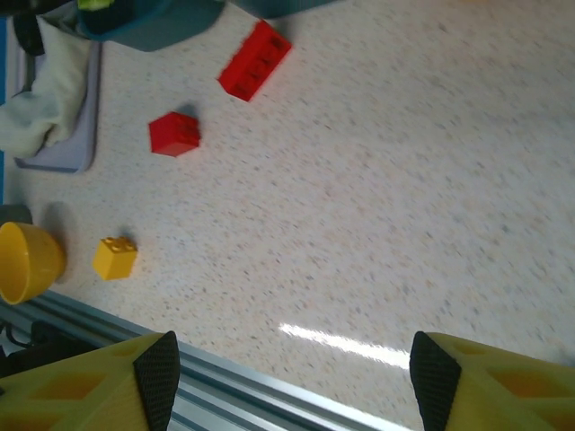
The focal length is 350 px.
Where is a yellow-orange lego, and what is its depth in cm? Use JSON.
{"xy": [117, 253], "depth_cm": 39.6}
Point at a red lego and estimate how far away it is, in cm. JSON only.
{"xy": [262, 51], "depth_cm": 29.1}
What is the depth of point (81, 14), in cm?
36.1
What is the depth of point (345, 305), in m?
0.281
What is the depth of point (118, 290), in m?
0.441
